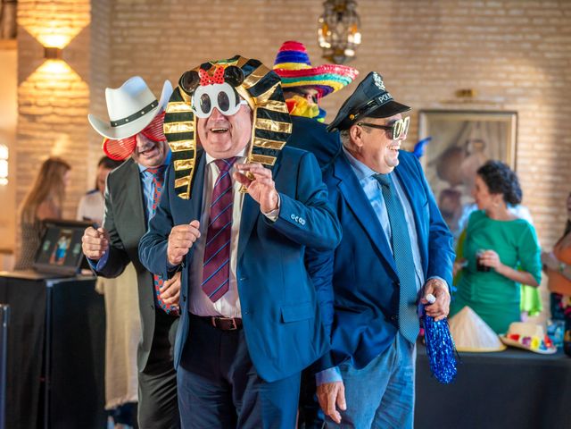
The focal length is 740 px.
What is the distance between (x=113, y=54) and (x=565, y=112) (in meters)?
5.09

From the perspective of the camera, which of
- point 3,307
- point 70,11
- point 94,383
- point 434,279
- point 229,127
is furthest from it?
point 70,11

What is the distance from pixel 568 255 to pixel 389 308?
233cm

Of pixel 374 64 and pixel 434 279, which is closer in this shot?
pixel 434 279

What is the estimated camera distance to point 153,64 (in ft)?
27.9

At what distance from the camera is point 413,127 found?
8.16m

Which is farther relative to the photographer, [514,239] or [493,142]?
[493,142]

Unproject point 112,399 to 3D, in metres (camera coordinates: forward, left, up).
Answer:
(4.11, 0.96, -1.03)

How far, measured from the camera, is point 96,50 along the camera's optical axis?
8.21 m

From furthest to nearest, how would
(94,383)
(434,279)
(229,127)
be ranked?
(94,383) → (434,279) → (229,127)

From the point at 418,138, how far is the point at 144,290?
18.9 feet

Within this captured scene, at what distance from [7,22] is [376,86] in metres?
7.42

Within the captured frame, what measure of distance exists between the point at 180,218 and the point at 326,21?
4774 millimetres

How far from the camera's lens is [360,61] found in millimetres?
8195

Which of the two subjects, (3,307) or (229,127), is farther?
(3,307)

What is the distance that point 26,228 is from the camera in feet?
19.4

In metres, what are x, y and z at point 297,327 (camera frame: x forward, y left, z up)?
(2.10, -0.03, -0.32)

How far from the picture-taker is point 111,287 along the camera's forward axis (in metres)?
3.92

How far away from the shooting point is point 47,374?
4.06 m

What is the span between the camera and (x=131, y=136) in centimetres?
288

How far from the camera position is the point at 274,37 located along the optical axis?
327 inches

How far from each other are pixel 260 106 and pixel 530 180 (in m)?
6.51

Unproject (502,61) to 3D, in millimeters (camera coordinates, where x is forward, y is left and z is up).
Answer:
(8031, -2358, 1661)
